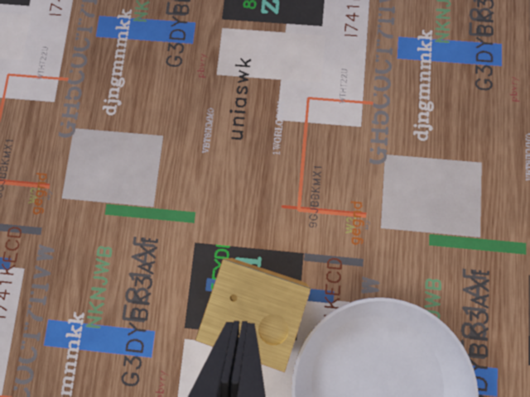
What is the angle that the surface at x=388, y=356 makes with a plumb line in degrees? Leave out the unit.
90
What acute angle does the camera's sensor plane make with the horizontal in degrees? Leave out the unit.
9
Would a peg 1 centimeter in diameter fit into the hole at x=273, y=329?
Yes
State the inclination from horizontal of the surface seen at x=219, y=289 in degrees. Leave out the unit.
0
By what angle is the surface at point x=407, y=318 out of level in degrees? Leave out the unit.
33
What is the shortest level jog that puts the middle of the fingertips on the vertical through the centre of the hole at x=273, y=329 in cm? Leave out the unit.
2
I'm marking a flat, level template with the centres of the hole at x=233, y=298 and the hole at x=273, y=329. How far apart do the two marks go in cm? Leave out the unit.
3
